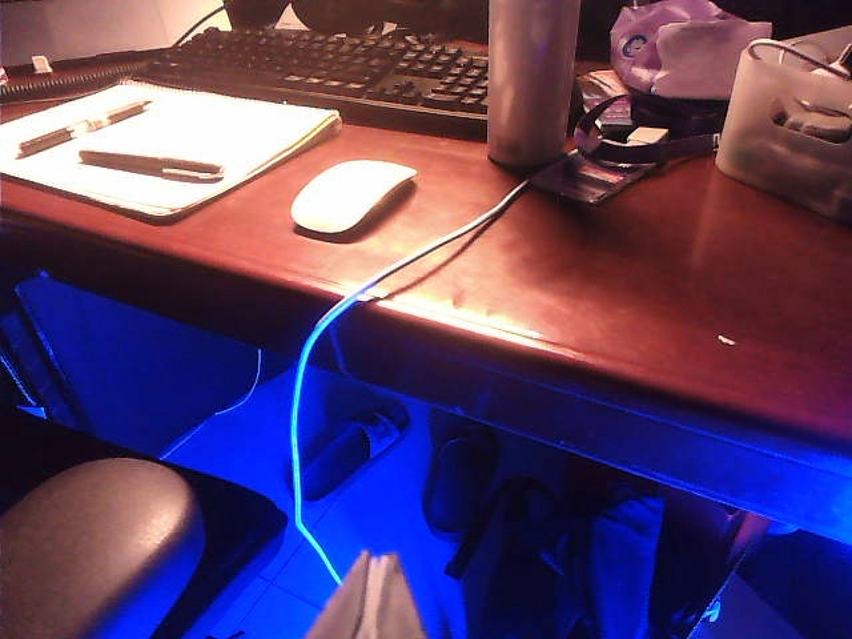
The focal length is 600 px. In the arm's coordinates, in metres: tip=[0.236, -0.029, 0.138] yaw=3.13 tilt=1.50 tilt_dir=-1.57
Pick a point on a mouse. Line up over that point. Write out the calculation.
Mouse: pixel (350, 189)
Where the gripper would land: below the image
Offset right in the image ≈ -0.064 m
Offset up in the image ≈ 0.358 m
Image right, in the arm's axes = (cos(yaw), sin(yaw)) = (cos(3.13), sin(3.13)) = (-1.000, 0.012)
Image up, in the arm's axes = (-sin(yaw), cos(yaw)) = (-0.012, -1.000)
Move = offset right × image right + offset up × image up = -0.064 × (-1.000, 0.012) + 0.358 × (-0.012, -1.000) = (0.060, -0.359) m
Goal = tip + move = (0.236, -0.029) + (0.060, -0.359) = (0.296, -0.388) m
Distance to move = √(0.060² + (-0.359)²) = 0.364 m
Lined up already (within 0.02 m)? 0.364 ≥ 0.02, so no
